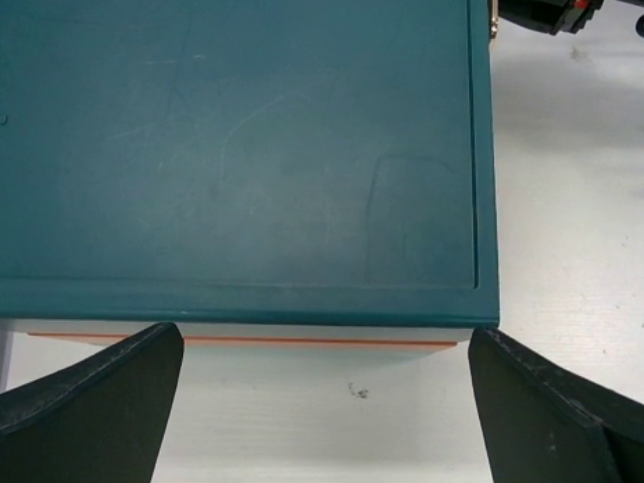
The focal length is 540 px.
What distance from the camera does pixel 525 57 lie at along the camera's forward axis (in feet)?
1.59

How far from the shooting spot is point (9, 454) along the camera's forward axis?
0.239 ft

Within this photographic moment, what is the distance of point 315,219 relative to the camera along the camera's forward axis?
0.691ft

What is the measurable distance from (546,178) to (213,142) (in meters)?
0.33

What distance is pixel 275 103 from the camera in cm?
22.5

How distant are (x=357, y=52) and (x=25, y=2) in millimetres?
144

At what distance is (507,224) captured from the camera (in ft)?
1.46

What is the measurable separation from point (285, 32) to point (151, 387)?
0.16m

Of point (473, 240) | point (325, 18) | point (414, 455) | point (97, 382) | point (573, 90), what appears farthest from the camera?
point (573, 90)

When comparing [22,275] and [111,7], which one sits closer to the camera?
[22,275]

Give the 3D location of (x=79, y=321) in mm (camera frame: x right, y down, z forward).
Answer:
(-92, 31, 208)

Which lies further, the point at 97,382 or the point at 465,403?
the point at 465,403

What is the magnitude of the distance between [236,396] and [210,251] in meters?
0.24

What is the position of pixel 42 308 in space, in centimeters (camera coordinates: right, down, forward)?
(-10.5, 2.5, 20.5)

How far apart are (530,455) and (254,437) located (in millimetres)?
340

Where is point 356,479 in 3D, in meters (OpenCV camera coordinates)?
(0.026, 0.180, 0.398)

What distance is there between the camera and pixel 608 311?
420 millimetres

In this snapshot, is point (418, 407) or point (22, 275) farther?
point (418, 407)

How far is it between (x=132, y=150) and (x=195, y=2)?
71 mm

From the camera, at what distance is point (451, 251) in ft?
0.67

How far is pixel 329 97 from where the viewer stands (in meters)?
0.22

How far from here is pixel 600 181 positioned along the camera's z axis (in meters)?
0.45

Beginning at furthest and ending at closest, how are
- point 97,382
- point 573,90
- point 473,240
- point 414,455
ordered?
1. point 573,90
2. point 414,455
3. point 473,240
4. point 97,382
